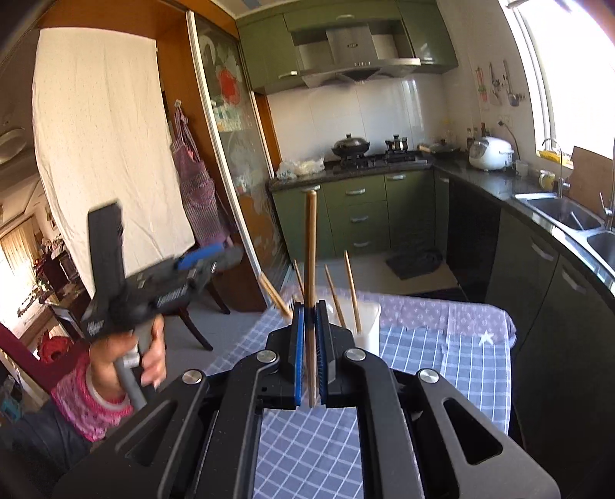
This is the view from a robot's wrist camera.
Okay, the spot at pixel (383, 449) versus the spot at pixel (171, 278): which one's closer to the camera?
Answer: the spot at pixel (383, 449)
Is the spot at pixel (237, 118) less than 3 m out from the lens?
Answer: yes
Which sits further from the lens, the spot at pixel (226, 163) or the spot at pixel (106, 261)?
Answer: the spot at pixel (226, 163)
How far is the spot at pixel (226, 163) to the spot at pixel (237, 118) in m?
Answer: approx. 0.488 m
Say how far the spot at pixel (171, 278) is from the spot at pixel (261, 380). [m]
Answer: approx. 0.132 m
